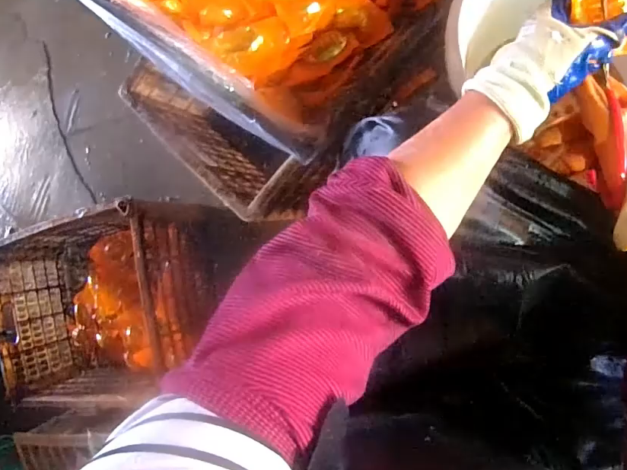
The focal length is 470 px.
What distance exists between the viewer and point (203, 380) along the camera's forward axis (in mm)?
194

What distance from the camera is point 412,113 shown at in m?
0.352

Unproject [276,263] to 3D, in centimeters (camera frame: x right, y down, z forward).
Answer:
(-2.2, 1.6, 27.3)

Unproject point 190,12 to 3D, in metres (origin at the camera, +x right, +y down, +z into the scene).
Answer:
(-0.166, -0.271, 0.523)

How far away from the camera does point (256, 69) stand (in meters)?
0.496

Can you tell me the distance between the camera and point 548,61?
284 mm

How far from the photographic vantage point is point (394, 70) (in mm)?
482

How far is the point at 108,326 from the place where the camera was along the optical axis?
2.913 feet

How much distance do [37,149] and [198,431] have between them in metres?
1.098

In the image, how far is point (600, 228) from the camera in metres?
0.328

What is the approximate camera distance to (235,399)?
7.31 inches

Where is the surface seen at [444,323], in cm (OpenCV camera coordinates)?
(10.1, 6.9, 35.2)

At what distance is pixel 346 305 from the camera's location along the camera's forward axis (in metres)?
0.252

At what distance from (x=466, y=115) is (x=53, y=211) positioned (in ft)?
3.265

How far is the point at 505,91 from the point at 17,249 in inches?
37.37
